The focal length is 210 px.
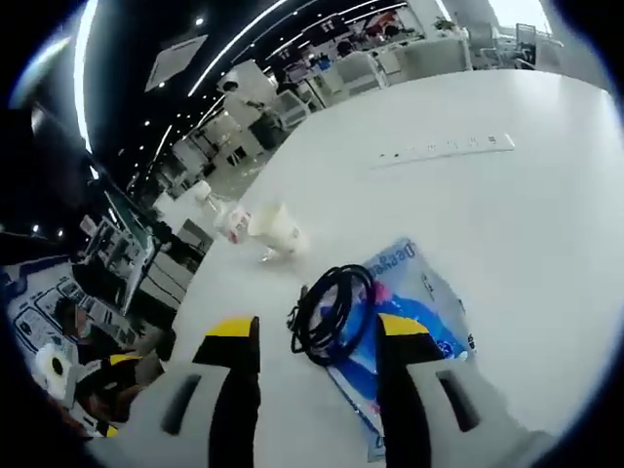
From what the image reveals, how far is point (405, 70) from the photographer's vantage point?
246.9cm

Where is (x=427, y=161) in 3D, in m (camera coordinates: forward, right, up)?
(0.298, 0.188, 0.116)

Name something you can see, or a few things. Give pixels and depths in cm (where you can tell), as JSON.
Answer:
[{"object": "coiled black cable", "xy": [330, 314]}, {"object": "long white strip", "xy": [444, 147], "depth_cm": 29.5}, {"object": "blue packet", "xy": [429, 307], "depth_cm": 16.1}, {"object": "small bottle", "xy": [222, 216], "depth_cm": 29.5}]

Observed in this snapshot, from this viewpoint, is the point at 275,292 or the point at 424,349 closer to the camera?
the point at 424,349

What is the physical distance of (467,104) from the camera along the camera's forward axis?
330 millimetres

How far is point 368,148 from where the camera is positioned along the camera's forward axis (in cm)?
42.1

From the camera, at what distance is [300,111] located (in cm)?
247.9

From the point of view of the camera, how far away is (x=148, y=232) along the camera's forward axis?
0.577 metres

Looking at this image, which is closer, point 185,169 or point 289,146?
point 289,146

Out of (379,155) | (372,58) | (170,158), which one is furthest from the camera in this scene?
(170,158)

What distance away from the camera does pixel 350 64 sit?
67.97 inches

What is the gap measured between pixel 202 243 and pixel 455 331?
2044 mm

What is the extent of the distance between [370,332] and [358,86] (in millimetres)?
2488

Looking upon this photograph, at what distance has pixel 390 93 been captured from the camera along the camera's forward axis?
0.601 meters

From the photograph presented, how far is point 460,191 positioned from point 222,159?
563.0 centimetres

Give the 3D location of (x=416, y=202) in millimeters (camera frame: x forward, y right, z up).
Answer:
(262, 141, 39)

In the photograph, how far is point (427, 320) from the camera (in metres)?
0.149

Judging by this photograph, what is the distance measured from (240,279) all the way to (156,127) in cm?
575.5
